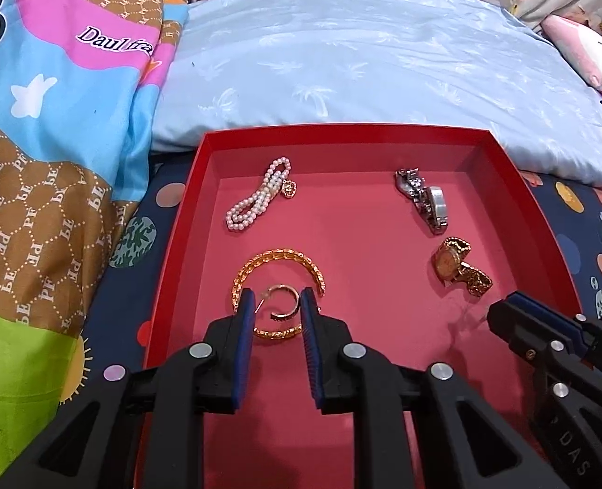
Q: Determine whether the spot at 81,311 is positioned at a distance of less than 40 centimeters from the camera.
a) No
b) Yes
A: b
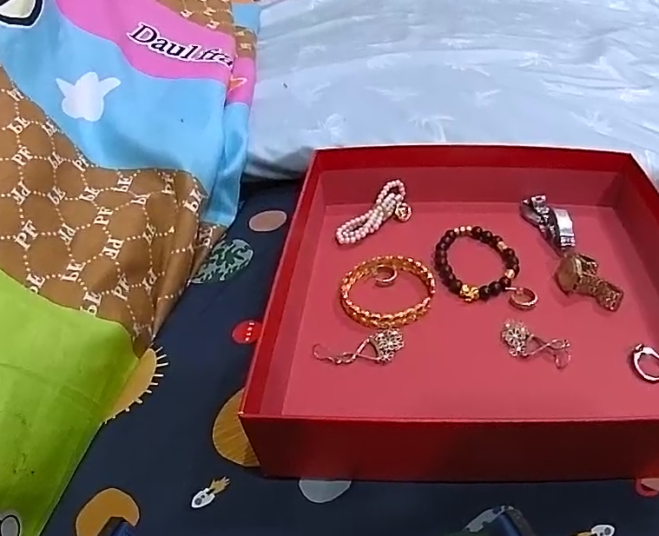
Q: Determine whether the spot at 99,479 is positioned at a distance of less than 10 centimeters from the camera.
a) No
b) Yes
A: a
